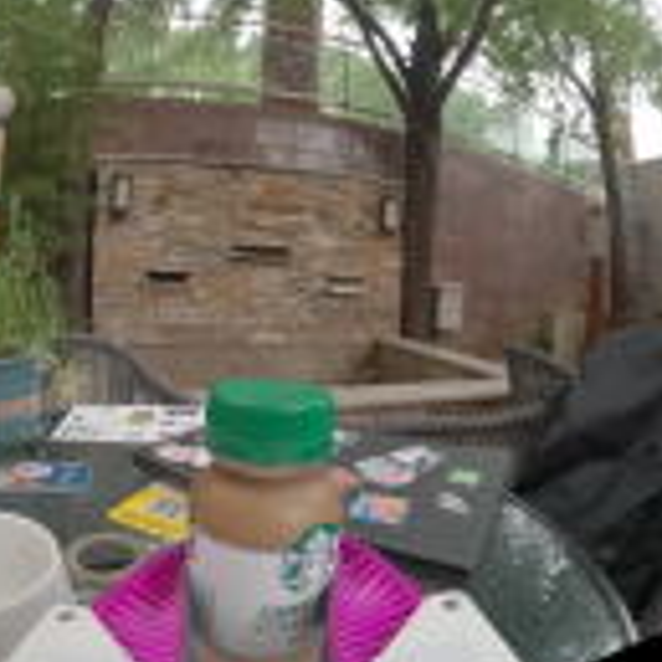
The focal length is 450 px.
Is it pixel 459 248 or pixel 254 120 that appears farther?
pixel 459 248

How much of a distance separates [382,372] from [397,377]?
0.759 feet

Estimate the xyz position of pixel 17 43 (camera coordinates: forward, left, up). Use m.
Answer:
(2.078, 2.078, 2.133)

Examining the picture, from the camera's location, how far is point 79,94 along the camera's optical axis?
96.43 inches

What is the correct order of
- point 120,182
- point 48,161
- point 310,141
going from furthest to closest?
point 310,141, point 120,182, point 48,161

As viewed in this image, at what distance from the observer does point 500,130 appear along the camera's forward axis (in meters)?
4.86

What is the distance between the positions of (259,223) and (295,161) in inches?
28.03

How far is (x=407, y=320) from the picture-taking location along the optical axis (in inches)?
168.88

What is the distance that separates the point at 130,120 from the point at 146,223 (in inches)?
36.99

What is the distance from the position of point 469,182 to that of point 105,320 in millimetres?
3949

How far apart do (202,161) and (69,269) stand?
1400 millimetres

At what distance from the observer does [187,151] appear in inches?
135.26

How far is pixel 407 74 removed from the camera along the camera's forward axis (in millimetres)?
4111

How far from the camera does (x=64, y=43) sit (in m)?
2.26

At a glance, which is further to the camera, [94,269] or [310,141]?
[310,141]

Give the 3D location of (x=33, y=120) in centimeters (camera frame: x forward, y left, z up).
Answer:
(225.0, 189.0, 145.8)

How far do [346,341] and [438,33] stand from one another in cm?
355.6

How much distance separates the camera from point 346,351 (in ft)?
13.38

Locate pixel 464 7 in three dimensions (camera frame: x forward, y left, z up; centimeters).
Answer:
(395.7, -172.0, 370.1)

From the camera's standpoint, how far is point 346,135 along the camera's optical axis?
4.07m

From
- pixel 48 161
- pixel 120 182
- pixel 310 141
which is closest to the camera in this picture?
pixel 48 161

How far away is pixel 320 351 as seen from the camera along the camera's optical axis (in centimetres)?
397.1
